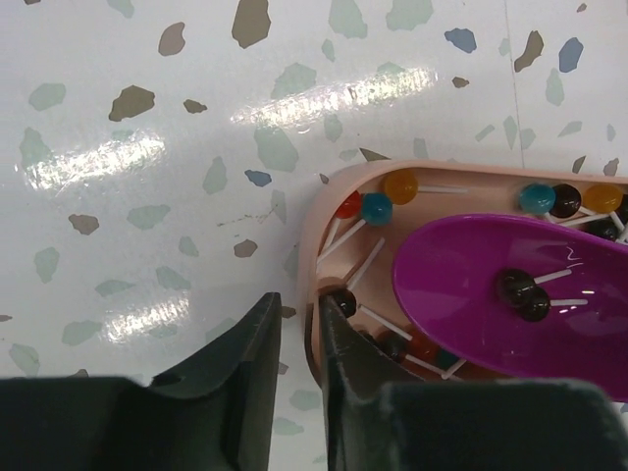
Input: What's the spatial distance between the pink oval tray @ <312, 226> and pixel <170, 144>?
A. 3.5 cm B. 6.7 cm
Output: B
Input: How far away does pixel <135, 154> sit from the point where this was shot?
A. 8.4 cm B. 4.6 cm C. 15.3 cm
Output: C
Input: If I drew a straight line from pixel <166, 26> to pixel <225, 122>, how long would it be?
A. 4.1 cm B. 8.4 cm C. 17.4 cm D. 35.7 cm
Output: A
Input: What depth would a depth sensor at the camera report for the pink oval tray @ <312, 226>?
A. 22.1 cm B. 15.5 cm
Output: B
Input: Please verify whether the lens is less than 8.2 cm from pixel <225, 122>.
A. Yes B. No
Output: B
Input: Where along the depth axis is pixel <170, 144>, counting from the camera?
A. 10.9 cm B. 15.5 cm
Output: B
